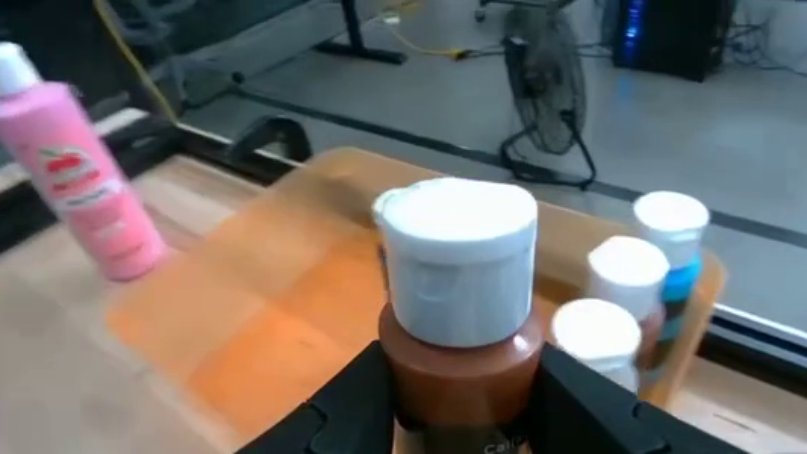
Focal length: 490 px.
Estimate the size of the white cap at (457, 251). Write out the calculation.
Actual size ≈ 3.1 cm
Opposite edges: (457, 179), (457, 347)
Size in the image = 347 − 179 = 168 px
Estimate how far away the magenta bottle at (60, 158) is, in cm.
30.8
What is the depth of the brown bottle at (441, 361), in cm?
8.9
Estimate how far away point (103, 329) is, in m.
0.338
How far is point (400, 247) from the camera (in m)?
0.082
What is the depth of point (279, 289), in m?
0.339
